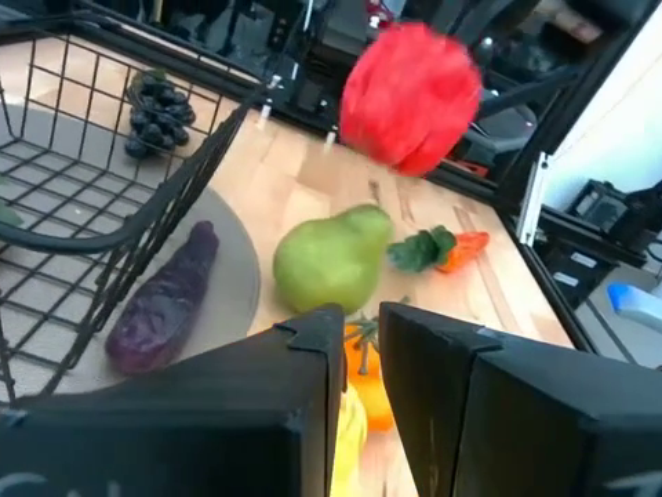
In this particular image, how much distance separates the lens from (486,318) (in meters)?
0.45

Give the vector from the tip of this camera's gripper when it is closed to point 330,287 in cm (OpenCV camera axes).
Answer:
(-0.7, 0.9, 22.2)

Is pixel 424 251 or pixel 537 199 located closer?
pixel 424 251

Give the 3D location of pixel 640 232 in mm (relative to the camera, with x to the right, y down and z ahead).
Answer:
(497, -25, 728)

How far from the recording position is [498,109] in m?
0.64

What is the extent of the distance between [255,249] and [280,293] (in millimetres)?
56

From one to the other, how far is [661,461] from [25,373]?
265 millimetres

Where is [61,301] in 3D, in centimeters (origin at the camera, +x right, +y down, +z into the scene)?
(-16.1, 3.2, 25.9)

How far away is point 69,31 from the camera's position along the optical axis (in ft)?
1.84

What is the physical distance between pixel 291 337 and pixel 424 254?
0.39 metres

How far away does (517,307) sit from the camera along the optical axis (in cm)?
49.5

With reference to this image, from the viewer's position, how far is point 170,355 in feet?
0.79

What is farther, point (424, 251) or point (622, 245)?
point (622, 245)

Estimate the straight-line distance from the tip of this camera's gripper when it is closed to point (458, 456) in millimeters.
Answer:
49

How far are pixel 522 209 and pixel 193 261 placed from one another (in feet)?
1.80

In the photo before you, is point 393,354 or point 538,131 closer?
point 393,354

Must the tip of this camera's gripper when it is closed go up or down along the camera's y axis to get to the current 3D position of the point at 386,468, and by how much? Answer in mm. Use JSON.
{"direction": "down", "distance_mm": 114}

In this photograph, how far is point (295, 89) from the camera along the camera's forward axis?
2.124 feet

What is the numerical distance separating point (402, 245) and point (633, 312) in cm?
48.0

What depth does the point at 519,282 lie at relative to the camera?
0.55m

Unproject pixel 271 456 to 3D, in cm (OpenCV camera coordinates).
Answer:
(-0.5, 1.6, 3.4)

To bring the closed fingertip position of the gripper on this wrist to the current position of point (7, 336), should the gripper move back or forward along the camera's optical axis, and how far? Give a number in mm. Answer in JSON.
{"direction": "forward", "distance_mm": 122}

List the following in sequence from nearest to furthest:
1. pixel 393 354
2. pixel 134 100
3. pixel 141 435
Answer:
1. pixel 141 435
2. pixel 393 354
3. pixel 134 100

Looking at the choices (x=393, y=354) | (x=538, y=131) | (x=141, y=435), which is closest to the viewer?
(x=141, y=435)

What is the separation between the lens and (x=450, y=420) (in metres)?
0.07

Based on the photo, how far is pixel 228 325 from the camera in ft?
0.99

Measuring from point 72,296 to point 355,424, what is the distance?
0.19 metres
